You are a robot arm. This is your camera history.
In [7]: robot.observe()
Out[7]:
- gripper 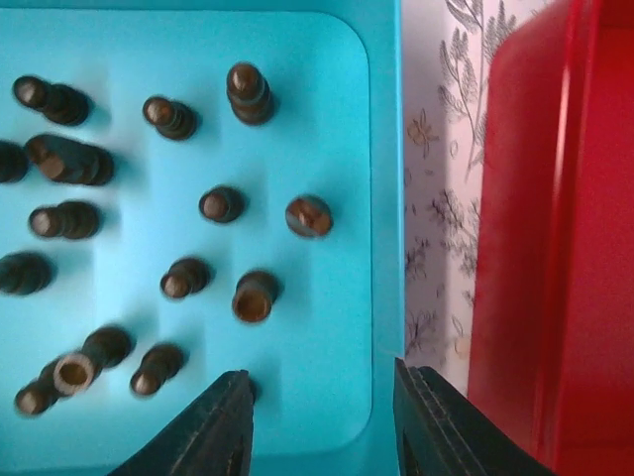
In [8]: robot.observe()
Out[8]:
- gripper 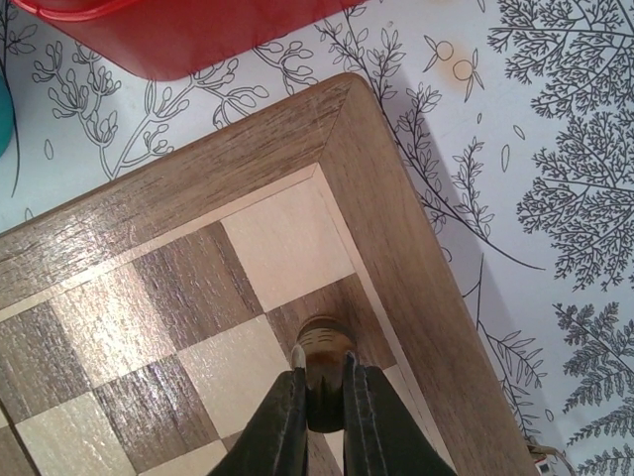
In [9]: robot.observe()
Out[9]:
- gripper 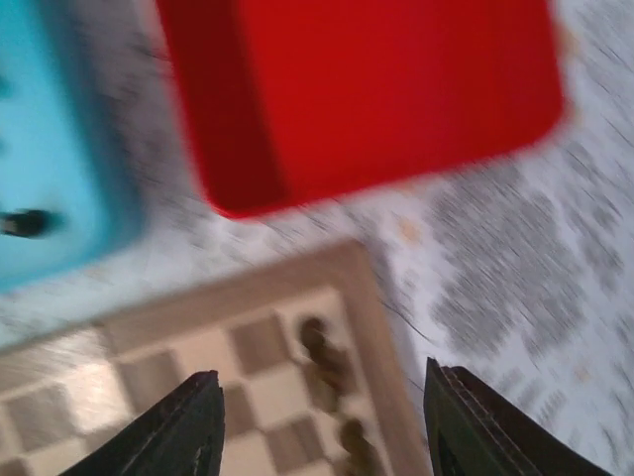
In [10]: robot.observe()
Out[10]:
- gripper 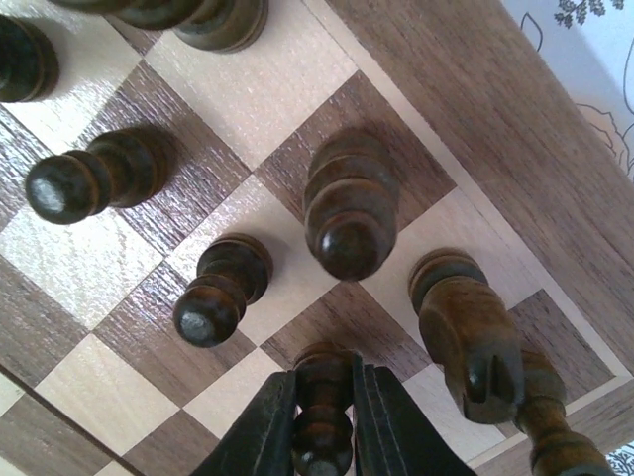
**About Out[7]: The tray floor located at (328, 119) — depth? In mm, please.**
171

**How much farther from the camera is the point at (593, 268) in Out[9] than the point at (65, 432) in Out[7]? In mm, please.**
105

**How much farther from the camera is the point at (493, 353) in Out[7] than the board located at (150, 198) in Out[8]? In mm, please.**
38

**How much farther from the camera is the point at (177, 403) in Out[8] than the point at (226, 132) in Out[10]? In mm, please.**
44

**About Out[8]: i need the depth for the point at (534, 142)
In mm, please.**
143

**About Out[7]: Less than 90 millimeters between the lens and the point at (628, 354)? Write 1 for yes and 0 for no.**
0

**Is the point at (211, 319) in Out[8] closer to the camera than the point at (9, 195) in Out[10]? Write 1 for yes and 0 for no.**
0

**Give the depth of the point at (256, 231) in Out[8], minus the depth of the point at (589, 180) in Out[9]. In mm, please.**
-148

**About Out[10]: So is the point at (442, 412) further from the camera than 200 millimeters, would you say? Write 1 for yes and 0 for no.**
0

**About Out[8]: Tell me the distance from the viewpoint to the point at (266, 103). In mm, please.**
146

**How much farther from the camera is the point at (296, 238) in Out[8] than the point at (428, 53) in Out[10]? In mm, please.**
46

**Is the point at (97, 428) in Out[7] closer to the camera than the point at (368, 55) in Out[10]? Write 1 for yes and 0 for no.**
0

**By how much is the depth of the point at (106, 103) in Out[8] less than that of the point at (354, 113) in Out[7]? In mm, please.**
22

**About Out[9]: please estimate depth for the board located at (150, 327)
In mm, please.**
222

